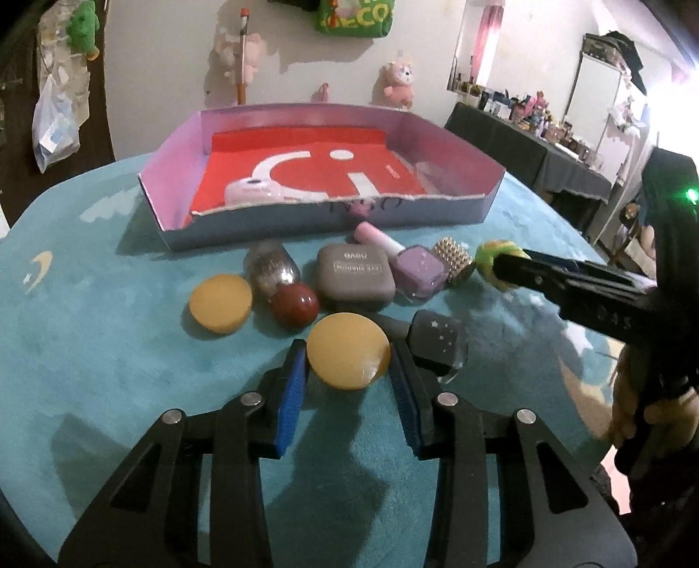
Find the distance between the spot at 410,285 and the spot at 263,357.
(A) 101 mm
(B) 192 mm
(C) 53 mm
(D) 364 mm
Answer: A
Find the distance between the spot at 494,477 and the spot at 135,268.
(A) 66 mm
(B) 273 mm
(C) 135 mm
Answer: B
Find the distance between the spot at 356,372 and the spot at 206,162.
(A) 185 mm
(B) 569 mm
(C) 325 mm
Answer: C
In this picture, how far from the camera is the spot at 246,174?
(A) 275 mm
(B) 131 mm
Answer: A
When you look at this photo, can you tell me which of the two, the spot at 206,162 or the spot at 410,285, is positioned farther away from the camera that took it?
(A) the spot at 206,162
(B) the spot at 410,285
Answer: A
